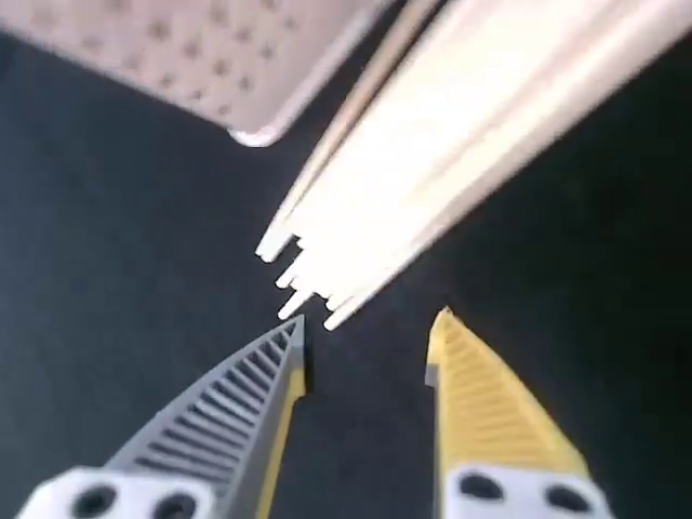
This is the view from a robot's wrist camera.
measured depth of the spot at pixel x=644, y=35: 16.2 centimeters.
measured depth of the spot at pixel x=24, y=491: 30.5 centimeters.
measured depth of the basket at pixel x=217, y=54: 20.1 centimeters.
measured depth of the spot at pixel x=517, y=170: 17.8 centimeters.
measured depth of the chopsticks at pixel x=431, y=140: 18.9 centimeters.
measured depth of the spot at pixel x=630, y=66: 16.4 centimeters.
